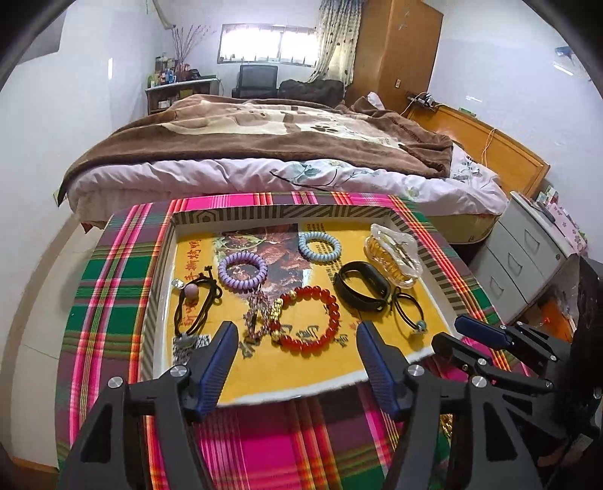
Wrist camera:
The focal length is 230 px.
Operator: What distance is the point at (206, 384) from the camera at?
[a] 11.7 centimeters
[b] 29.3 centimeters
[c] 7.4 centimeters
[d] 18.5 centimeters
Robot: [c]
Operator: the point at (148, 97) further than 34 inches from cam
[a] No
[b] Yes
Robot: [b]
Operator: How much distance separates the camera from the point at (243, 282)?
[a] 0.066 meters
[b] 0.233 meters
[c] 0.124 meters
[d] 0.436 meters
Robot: [b]
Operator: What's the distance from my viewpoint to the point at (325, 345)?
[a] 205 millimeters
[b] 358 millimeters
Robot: [a]
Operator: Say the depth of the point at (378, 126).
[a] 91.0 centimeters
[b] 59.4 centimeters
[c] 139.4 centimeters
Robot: [c]
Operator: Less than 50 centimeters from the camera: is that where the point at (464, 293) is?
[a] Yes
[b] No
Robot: [a]
